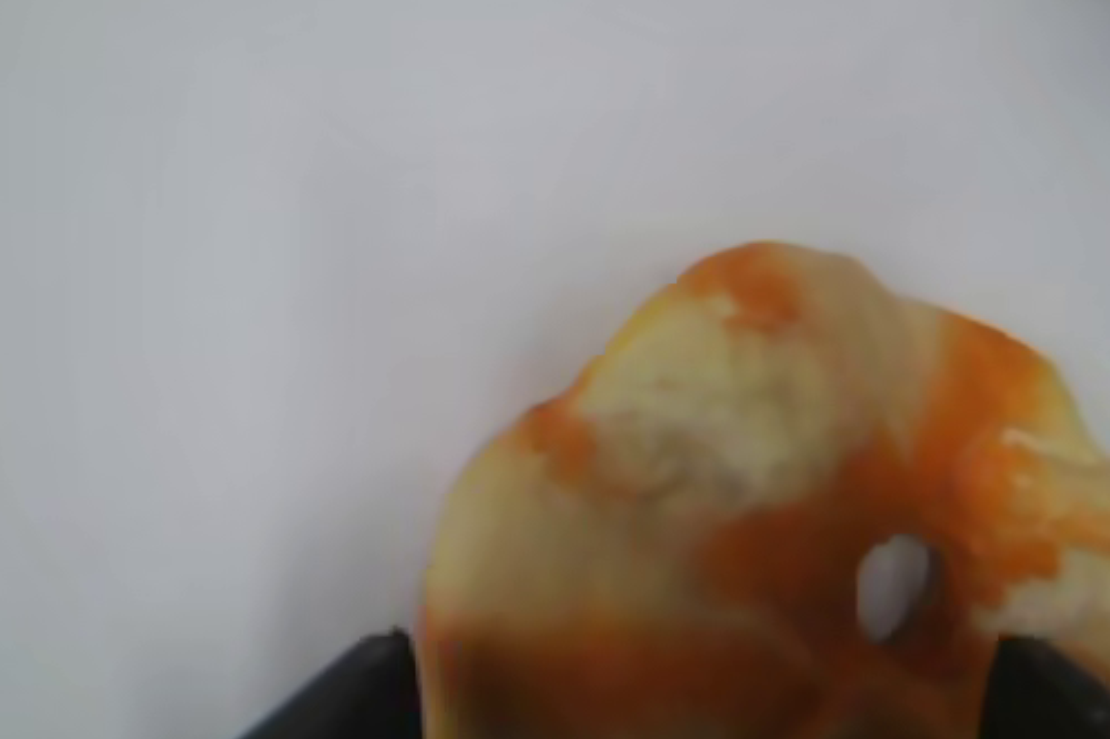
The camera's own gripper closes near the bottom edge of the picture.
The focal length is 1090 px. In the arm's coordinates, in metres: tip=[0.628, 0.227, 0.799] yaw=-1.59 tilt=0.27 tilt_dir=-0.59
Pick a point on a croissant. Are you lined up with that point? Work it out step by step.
Croissant: pixel (814, 599)
Going straight down, the gripper lands at: (703, 727)
Gap right in the image: about 0.014 m
Gap up in the image: about 0.013 m
Image right, in the arm's axes = (cos(yaw), sin(yaw)) = (cos(-1.59), sin(-1.59)) = (-0.019, -1.000)
Image up, in the arm's axes = (-sin(yaw), cos(yaw)) = (1.000, -0.019)
Move = gap right * image right + gap up * image up = 0.014 * (-0.019, -1.000) + 0.013 * (1.000, -0.019) = (0.013, -0.014) m
New position = tip + move = (0.628, 0.227) + (0.013, -0.014) = (0.641, 0.213) m
Length of the move = sqrt(0.013^2 + (-0.014)^2) = 0.019 m
Lined up (within 0.02 m)? 0.019 < 0.02, so yes
